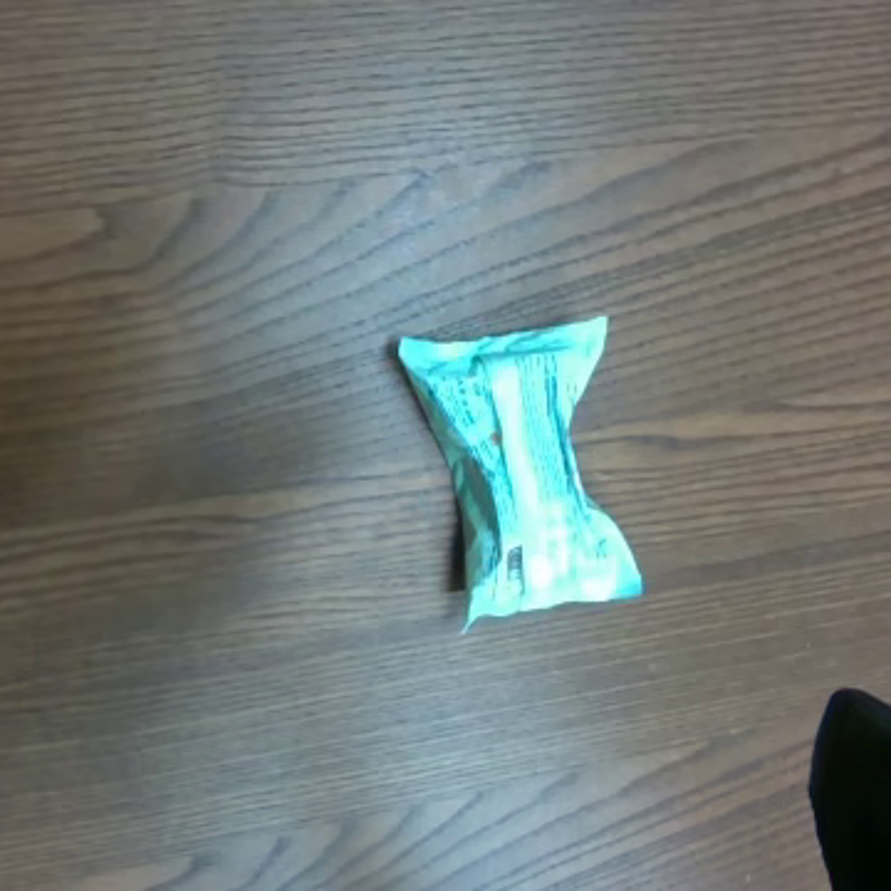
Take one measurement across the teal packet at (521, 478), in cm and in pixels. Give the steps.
Physical size ≈ 11.7 cm
Edge pixels: (502, 338), (540, 608)
Size in the image = √((540 - 502)² + (608 - 338)²) = 273 px
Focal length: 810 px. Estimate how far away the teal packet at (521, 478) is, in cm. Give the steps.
Distance from the camera = focal length · physical size / size in the image = 810 · 11.7 / 273 = 34.7 cm
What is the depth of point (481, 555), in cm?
34.4
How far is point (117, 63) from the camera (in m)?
0.31
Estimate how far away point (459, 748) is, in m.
0.38
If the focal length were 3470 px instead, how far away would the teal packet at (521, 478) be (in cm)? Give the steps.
Distance from the camera = focal length · physical size / size in the image = 3470 · 11.7 / 273 = 148.7 cm
